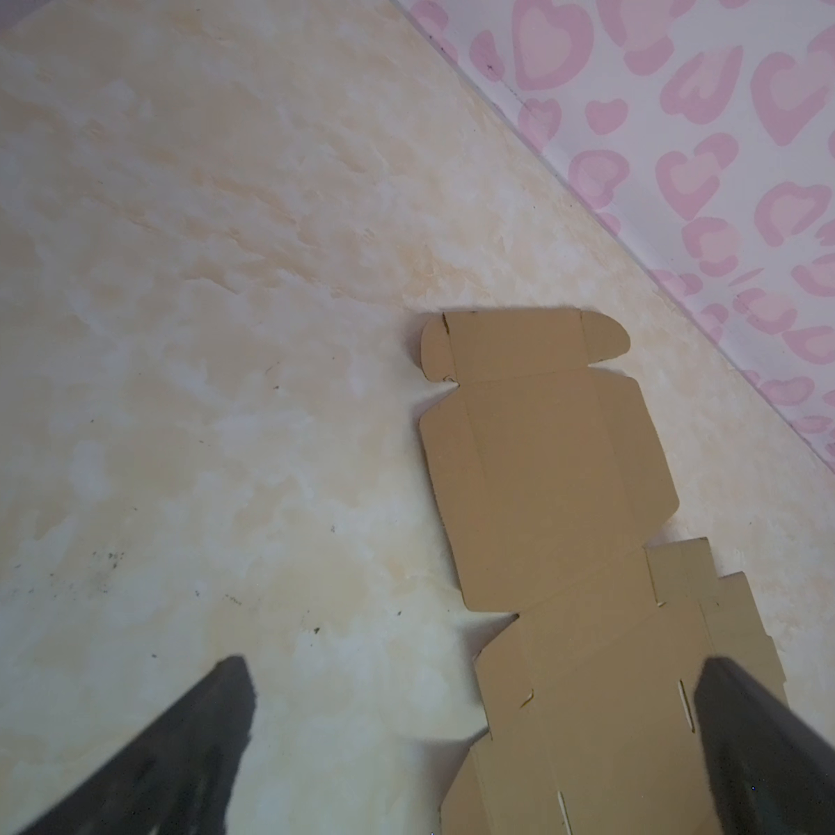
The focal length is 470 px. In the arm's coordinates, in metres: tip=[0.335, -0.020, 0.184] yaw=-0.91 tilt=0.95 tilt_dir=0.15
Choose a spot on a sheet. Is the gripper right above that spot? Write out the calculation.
Sheet: pixel (545, 470)
Going straight down, the gripper lands at: (265, 628)
Error right in the image ≈ 0.189 m
Error up in the image ≈ 0.096 m
Image right, in the arm's axes = (cos(yaw), sin(yaw)) = (cos(-0.91), sin(-0.91)) = (0.614, -0.790)
Image up, in the arm's axes = (-sin(yaw), cos(yaw)) = (0.790, 0.614)
Move = error right × image right + error up × image up = 0.189 × (0.614, -0.790) + 0.096 × (0.790, 0.614) = (0.192, -0.090) m
Target = tip + move = (0.335, -0.020) + (0.192, -0.090) = (0.527, -0.110) m
Distance to move = √(0.192² + (-0.090)²) = 0.212 m
Lined up (within 0.02 m)? 0.212 ≥ 0.02, so no
